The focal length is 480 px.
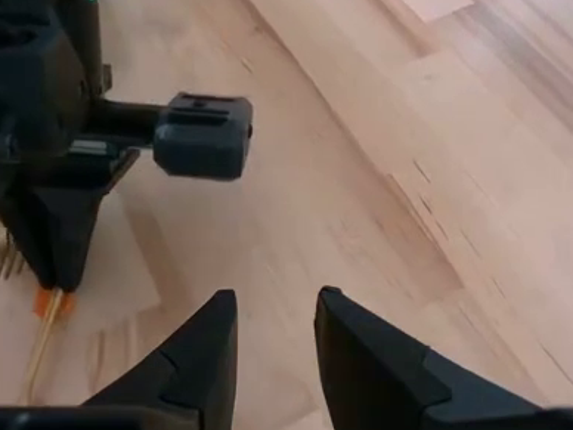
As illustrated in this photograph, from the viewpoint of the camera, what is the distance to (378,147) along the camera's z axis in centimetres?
28.6

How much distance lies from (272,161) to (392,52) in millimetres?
116

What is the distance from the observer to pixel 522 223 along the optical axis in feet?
0.867

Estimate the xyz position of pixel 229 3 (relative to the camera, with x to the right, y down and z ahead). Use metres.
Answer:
(-0.042, -0.151, 0.344)

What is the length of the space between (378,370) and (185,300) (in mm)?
177

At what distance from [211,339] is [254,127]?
8.88 inches

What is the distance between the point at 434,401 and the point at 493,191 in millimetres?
234

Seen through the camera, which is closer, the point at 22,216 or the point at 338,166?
the point at 22,216

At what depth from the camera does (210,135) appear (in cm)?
17.3

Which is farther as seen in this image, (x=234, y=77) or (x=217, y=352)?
(x=234, y=77)

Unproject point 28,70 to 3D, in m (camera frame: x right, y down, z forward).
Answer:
(-0.073, -0.041, 0.129)

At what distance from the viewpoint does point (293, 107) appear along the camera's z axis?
299mm

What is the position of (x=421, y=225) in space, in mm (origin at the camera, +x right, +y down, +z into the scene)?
(70, 6, 262)

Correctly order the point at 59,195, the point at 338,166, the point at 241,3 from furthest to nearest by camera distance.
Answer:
the point at 241,3, the point at 338,166, the point at 59,195

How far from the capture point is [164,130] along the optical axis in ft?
0.570

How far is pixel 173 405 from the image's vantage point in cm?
5.6

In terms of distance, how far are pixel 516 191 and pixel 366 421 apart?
230mm

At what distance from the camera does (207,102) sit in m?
0.184

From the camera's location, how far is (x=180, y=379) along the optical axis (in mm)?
63

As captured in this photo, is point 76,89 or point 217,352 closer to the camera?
point 217,352

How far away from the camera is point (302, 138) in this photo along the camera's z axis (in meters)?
0.288

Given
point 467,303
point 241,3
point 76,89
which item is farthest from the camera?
point 241,3

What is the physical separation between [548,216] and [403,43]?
142 mm
